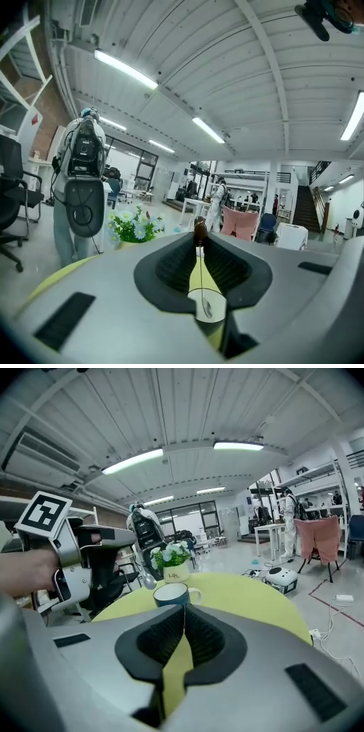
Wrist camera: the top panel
[request] Which lies at a shorter distance from the camera: the surface at x=123, y=159 or the surface at x=121, y=100?
[reply] surface at x=121, y=100
[request] Which is the closer of the two, the surface at x=258, y=240 or the surface at x=189, y=151?
[reply] surface at x=258, y=240
[request] Quick check: how far is the surface at x=208, y=99 from the surface at x=257, y=119? Answer in meters. Digits only.
[reply] 1.29
[request] i need the depth for the surface at x=208, y=99
Answer in meters. Digits only.
[reply] 1.98
[request] The surface at x=160, y=153 vs the surface at x=257, y=119, which is nearer the lens?
[reply] surface at x=257, y=119
